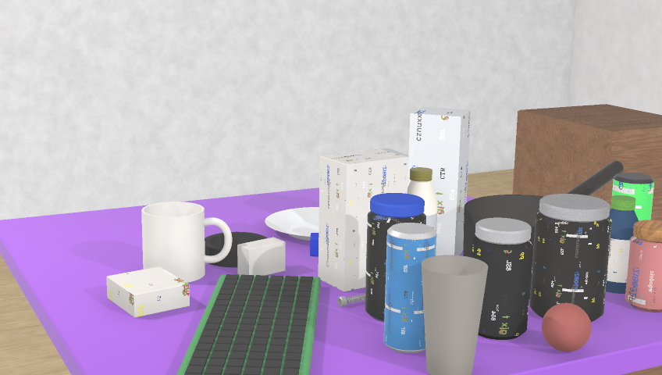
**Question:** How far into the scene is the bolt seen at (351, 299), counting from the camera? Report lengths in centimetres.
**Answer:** 118.5 cm

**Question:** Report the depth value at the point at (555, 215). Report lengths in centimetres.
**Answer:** 111.7 cm

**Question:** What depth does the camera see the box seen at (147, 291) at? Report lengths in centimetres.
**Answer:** 113.6 cm

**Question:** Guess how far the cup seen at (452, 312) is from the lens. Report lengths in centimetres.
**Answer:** 95.8 cm

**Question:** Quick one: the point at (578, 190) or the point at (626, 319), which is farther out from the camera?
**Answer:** the point at (578, 190)

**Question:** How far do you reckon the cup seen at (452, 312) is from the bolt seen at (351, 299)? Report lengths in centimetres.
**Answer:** 24.6 cm

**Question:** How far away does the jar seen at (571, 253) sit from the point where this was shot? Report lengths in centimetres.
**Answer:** 111.3 cm

